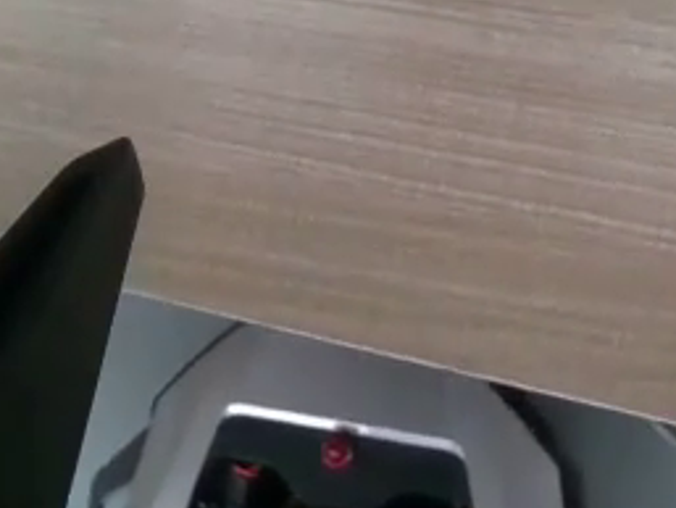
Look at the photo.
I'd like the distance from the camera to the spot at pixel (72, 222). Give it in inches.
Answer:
Its depth is about 4.0in.
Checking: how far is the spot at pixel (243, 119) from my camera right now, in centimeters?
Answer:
35.1cm or so.
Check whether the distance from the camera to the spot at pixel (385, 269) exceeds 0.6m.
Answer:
No.
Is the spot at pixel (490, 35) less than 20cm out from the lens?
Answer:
No.
